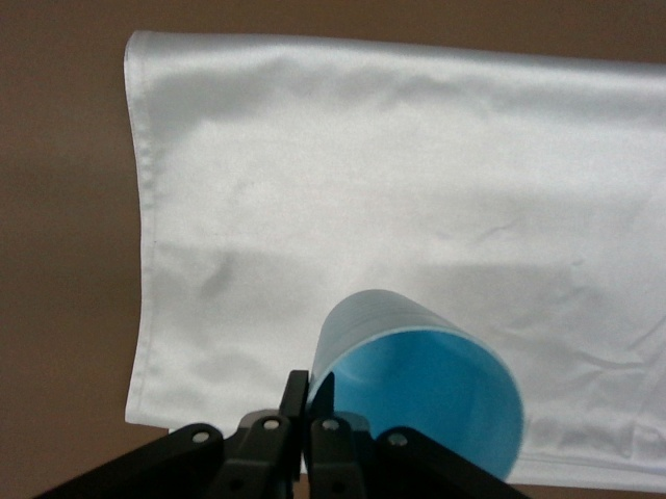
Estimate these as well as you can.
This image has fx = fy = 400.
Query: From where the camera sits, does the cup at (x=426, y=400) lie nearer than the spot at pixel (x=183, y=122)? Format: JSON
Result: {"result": true}
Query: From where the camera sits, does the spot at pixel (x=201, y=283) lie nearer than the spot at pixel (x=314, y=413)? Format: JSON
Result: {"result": false}
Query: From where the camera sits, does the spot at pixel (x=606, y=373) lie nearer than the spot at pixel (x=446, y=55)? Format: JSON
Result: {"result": false}
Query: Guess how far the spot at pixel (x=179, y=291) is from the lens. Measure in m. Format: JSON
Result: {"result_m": 0.332}
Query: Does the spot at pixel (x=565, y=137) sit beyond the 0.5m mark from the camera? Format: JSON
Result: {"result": false}
